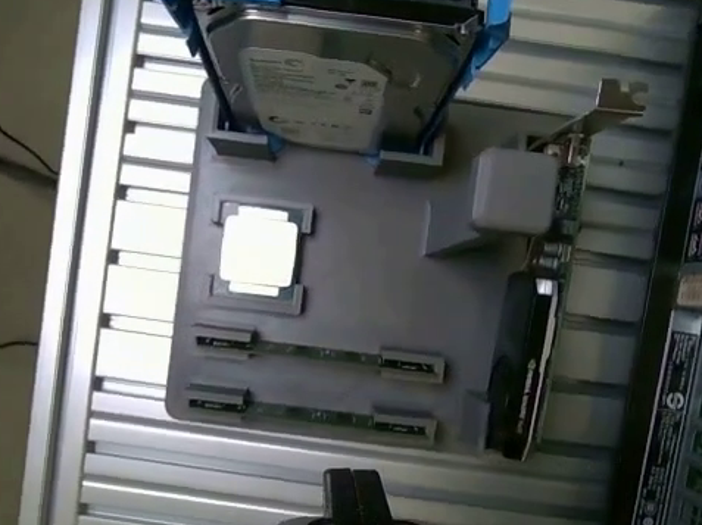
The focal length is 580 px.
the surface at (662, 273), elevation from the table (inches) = 0.7
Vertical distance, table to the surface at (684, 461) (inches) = 1.0
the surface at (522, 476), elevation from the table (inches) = 0.0
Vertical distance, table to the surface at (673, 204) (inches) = 0.7
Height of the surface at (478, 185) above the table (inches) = 5.6
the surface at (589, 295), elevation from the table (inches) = 0.0
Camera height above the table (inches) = 14.0
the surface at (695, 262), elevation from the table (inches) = 1.2
